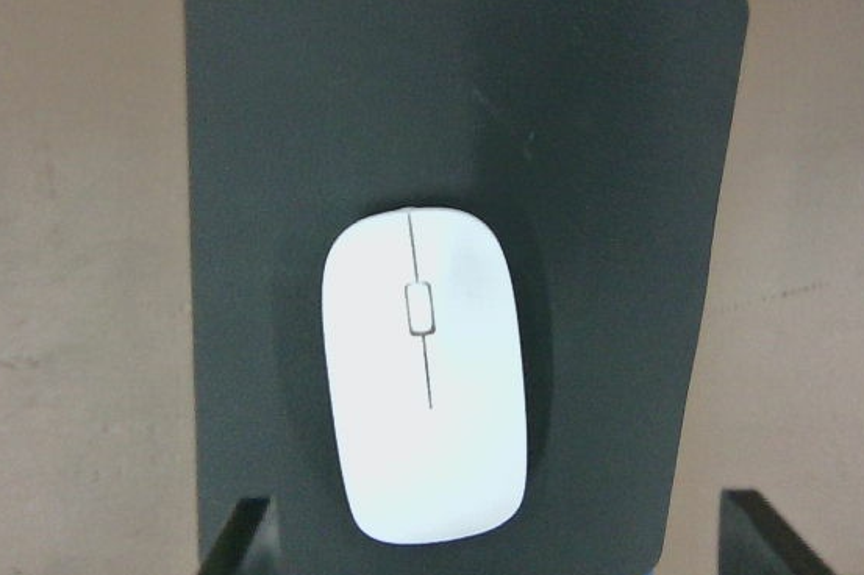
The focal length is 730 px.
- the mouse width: 0.062 meters
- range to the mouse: 0.227 meters
